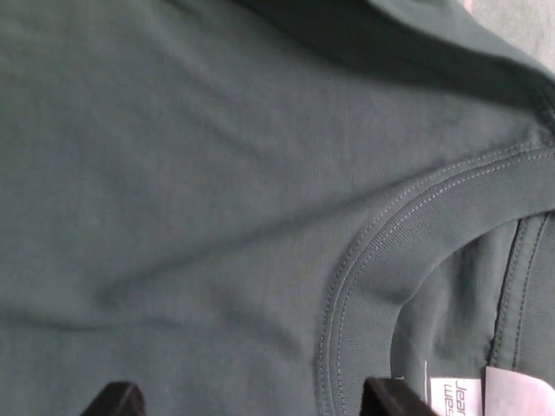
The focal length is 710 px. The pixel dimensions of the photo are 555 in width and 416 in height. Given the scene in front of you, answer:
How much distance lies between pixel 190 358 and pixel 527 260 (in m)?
0.133

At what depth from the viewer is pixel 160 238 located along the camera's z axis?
9.94 inches

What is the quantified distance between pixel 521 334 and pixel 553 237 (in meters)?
0.041

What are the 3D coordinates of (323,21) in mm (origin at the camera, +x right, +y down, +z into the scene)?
(17, -72, 282)

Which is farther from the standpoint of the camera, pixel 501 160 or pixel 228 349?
pixel 501 160

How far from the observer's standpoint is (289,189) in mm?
266

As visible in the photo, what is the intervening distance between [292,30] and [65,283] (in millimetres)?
128

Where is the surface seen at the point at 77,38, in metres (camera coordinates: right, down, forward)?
(-0.073, -0.062, 0.261)

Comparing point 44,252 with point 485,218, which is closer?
point 44,252

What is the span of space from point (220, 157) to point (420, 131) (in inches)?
3.11

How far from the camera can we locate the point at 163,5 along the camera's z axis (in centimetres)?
27.1

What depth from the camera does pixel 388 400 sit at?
0.105 meters

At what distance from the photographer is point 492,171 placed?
284mm

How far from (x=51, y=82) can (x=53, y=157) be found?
28mm

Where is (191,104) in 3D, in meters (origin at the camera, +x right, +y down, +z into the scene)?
(-0.032, -0.038, 0.265)

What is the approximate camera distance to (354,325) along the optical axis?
0.853ft

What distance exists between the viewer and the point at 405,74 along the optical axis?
0.284 m

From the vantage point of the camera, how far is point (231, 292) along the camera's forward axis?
0.253 m

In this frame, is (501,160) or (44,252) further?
(501,160)

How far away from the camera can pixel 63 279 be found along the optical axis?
0.243 m

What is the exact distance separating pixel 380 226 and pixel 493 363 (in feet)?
0.215
